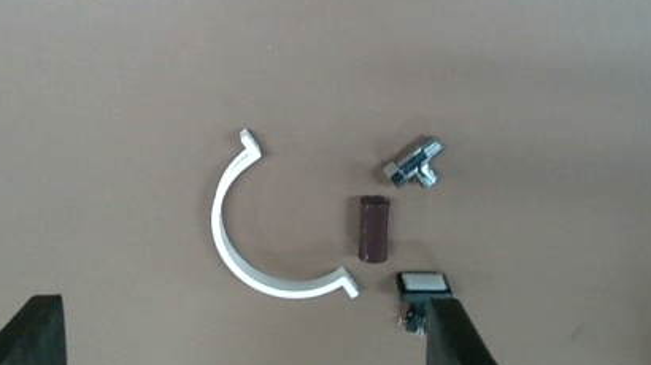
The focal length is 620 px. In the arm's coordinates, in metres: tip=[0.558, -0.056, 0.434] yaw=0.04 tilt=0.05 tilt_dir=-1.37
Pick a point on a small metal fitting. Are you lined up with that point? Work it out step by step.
Small metal fitting: at (412, 165)
Spot straight below the gripper: (270, 103)
Offset right in the picture: about 0.135 m
Offset up in the picture: about -0.060 m
Picture right, in the arm's axes = (cos(yaw), sin(yaw)) = (cos(0.04), sin(0.04)) = (0.999, 0.040)
Picture up, in the arm's axes = (-sin(yaw), cos(yaw)) = (-0.040, 0.999)
Move = offset right * picture right + offset up * picture up = 0.135 * (0.999, 0.040) + (-0.060) * (-0.040, 0.999) = (0.137, -0.055) m
Goal = tip + move = (0.558, -0.056) + (0.137, -0.055) = (0.695, -0.111) m
Distance to move = sqrt(0.137^2 + (-0.055)^2) = 0.148 m
Lined up (within 0.02 m)? 0.148 >= 0.02, so no
